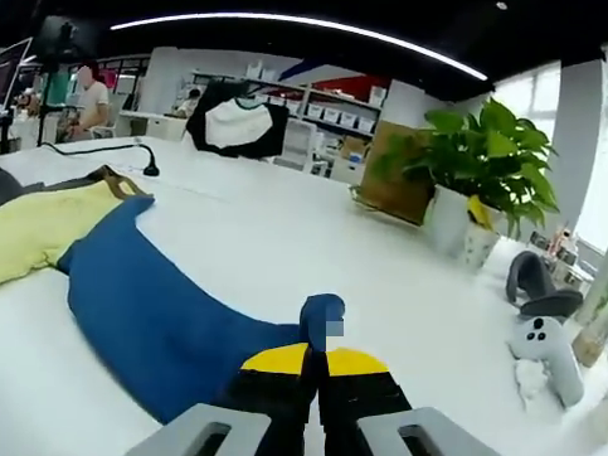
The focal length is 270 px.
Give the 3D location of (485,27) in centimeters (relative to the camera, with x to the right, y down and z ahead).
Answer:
(194.1, -219.4, 173.6)

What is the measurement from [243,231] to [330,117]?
475.5 cm

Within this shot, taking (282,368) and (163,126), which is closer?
(282,368)

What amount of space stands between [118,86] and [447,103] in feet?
25.68

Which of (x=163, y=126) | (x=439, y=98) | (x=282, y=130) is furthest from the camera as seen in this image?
(x=439, y=98)

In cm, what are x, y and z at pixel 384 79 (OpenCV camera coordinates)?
(153.1, -286.5, 439.7)

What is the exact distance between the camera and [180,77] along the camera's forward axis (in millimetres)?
4952

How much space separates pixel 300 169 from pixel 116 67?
6521 mm

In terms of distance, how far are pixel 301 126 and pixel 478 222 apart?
201.4 centimetres

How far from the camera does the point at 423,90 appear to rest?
14.056ft

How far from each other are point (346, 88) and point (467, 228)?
497.0 centimetres

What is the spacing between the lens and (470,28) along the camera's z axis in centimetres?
191.7

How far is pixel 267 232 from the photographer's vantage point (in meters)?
0.38

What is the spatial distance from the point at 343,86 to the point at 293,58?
119.2 cm

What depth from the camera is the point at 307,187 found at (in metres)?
0.77

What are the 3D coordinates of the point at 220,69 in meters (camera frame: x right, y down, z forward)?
(-1.839, -3.408, 4.829)

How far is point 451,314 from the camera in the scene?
0.28 metres

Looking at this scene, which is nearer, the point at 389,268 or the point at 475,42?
the point at 389,268

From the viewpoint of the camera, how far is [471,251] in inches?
17.32

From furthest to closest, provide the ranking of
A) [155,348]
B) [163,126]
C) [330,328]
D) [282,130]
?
[163,126] > [282,130] > [155,348] > [330,328]

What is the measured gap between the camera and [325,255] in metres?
0.36

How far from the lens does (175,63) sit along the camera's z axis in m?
4.85
